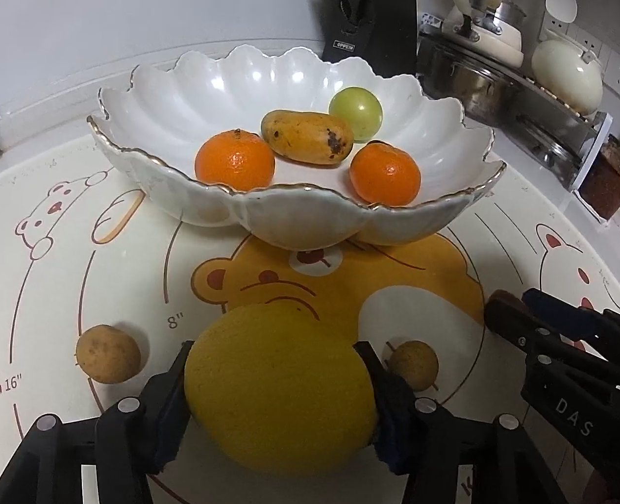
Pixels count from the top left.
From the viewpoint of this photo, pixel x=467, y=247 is 8.0 inches away.
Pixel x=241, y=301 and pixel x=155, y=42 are 15.0 inches apart.
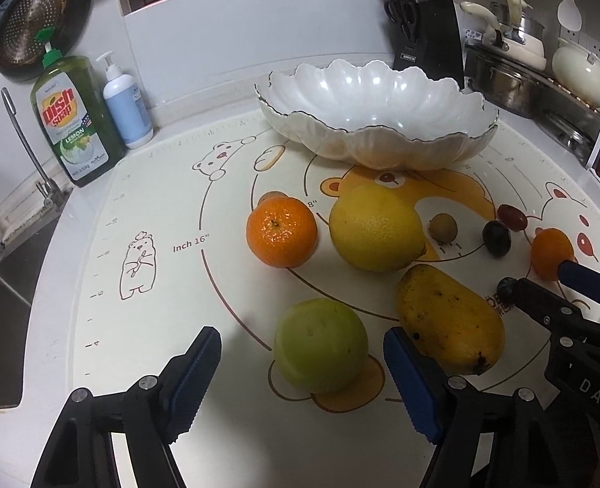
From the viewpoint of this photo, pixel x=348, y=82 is 13.6 inches away.
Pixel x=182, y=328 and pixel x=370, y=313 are 5.0 inches apart.
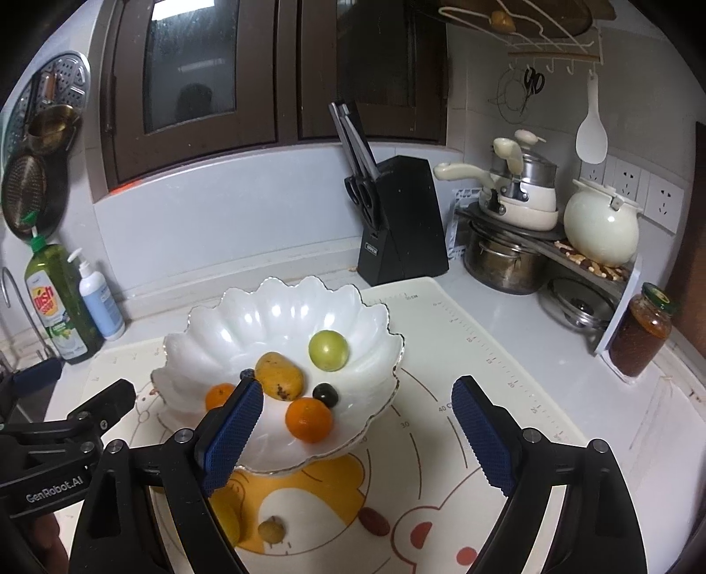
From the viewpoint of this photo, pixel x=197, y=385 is 11.1 inches away.
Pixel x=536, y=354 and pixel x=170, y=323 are 24.7 inches apart.
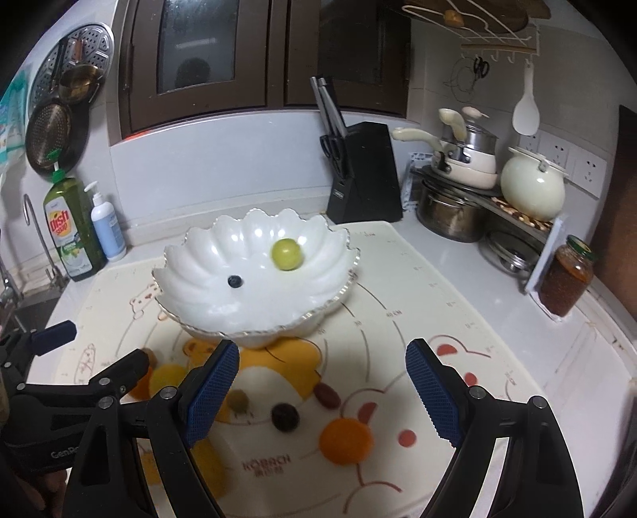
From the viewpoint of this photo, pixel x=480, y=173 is 16.6 inches away.
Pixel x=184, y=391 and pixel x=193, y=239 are 13.9 inches apart.
